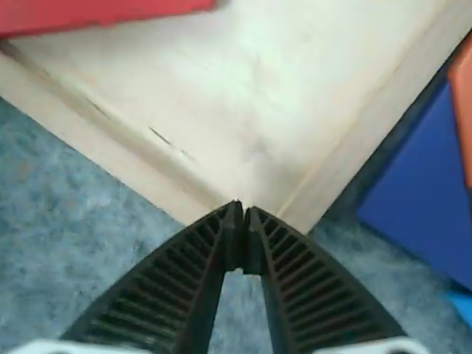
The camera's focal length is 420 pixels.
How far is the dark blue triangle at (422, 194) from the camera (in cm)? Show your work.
Actual size ≈ 3.2 cm
Endpoints: (363, 203), (466, 188)
Size in the image = √((466 − 363)² + (203 − 188)²) = 104 px
Depth = focal length × actual size ÷ size in the image = 420 × 3.2 ÷ 104 = 12.9 cm
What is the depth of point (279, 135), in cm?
12.9
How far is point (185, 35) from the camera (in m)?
0.127
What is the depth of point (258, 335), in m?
0.145
